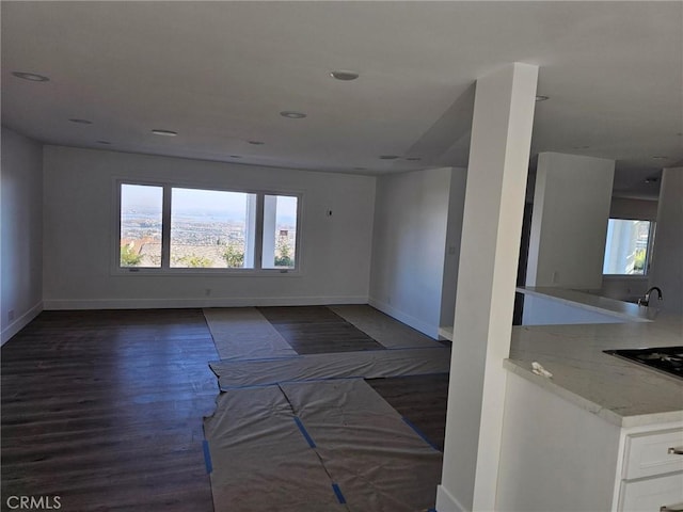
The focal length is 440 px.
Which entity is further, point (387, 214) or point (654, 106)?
point (387, 214)

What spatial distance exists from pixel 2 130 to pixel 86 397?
290 cm

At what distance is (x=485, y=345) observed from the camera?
2055mm

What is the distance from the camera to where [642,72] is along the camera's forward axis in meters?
1.97

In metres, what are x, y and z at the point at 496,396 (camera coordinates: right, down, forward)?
(0.73, 0.66, 2.08)

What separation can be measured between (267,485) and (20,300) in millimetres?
4362

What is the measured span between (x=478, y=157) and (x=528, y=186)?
17.3ft

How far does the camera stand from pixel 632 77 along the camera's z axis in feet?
6.72

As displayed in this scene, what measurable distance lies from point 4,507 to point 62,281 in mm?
4739

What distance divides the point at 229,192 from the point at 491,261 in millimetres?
5712

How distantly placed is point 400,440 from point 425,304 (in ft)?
10.9

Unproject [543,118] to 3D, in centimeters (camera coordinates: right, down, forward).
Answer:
(136, -92, 296)

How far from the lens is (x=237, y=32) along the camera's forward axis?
1796mm

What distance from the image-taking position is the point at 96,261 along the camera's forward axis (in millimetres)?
6406

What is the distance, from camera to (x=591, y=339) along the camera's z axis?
2.49m

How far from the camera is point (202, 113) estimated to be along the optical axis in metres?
3.36

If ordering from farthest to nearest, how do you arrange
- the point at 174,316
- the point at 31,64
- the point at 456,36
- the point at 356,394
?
the point at 174,316 → the point at 356,394 → the point at 31,64 → the point at 456,36

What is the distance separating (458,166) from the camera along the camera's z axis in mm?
5719

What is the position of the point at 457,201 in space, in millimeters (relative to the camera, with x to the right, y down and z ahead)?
(1537, -730, 5848)

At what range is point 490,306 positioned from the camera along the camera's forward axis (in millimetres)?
2033

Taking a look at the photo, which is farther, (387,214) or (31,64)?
(387,214)

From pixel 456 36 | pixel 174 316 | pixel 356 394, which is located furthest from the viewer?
pixel 174 316

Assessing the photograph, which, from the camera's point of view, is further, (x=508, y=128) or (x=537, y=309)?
(x=537, y=309)
